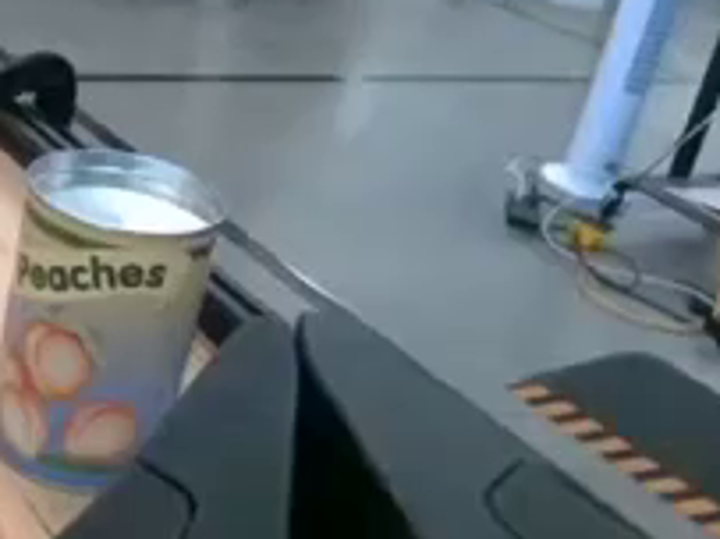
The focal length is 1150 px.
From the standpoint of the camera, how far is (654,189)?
3544mm

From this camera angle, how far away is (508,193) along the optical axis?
11.429 ft

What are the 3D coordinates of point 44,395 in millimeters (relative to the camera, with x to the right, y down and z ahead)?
(-105, 42, 373)

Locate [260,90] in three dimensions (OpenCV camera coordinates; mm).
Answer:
(-342, -608, 3849)

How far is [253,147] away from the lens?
332.5 centimetres

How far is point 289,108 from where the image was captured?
148.02 inches

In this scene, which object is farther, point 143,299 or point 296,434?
point 143,299

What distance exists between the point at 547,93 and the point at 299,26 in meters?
1.042

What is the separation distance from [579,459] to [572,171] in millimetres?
1538

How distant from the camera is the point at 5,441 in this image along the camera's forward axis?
0.383 meters

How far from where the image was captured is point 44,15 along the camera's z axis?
4011 millimetres

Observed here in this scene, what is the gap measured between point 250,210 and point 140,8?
1.872 metres

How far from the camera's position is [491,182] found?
139.18 inches

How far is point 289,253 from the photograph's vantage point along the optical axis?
2.728 m

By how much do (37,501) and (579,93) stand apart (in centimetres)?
460.2

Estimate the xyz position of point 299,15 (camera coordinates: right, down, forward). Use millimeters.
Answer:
(-267, -1096, 4905)

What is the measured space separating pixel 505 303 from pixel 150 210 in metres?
2.468

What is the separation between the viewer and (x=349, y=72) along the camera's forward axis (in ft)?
14.029

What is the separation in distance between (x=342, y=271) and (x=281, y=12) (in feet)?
8.099

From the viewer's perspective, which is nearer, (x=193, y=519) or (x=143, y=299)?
(x=193, y=519)
